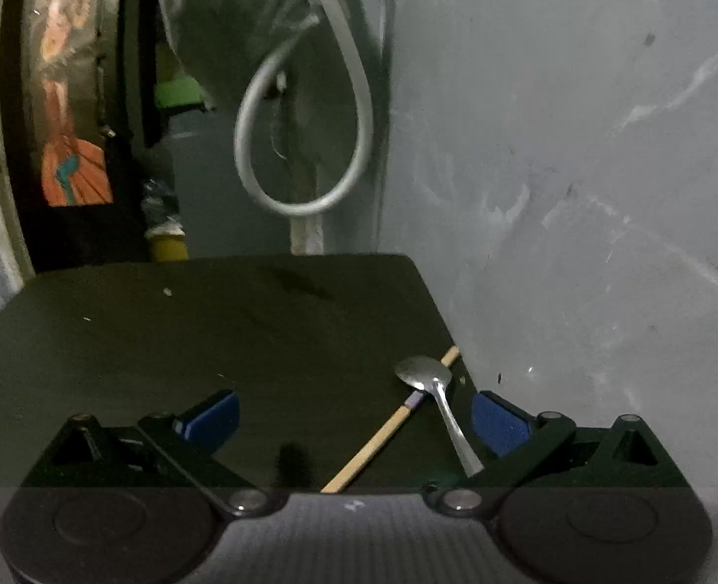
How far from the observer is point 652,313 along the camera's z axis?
0.091 metres

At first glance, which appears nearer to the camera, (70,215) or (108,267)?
(108,267)

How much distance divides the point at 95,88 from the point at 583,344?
5.597 ft

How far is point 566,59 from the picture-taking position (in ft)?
0.374

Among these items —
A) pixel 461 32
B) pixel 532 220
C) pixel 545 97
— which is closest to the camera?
pixel 545 97

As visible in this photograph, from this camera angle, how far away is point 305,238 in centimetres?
66.6

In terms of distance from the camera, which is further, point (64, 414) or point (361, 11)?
point (361, 11)

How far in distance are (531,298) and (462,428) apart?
0.082 metres

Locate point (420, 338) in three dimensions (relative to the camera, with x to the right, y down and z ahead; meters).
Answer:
(0.045, 0.033, 0.263)

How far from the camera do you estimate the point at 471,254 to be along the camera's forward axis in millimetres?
244

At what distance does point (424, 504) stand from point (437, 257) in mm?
280

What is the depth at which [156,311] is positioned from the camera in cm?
27.7

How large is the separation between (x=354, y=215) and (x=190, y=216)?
631 mm

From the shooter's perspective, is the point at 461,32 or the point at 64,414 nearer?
the point at 64,414

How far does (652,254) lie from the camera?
0.090 metres

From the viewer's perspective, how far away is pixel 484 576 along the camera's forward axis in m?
0.037

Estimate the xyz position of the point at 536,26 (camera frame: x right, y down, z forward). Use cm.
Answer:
(8.6, -12.9, 12.7)

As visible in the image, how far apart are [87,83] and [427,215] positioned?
159.0 cm

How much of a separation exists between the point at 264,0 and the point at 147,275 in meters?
0.350

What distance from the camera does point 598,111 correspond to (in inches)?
4.13

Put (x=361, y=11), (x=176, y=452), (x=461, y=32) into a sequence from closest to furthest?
(x=176, y=452) → (x=461, y=32) → (x=361, y=11)

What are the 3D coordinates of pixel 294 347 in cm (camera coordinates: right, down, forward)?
(-4.5, 3.8, 24.8)

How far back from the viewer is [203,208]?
0.979m
